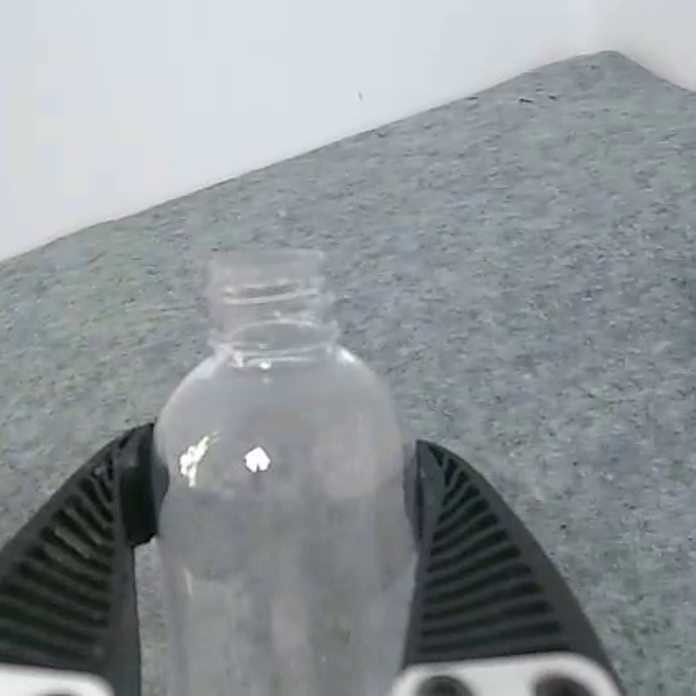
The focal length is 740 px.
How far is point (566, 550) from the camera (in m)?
0.242
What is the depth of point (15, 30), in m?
0.400
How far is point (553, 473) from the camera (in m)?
0.266
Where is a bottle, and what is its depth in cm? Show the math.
Position in the image: (287, 540)
Edges: (160, 476), (414, 471)
Size in the image = √((414 - 160)² + (476 - 471)²) = 254 px
True size ≈ 4.0 cm
Depth = focal length · true size / size in the image = 740 · 4.0 / 254 = 11.7 cm
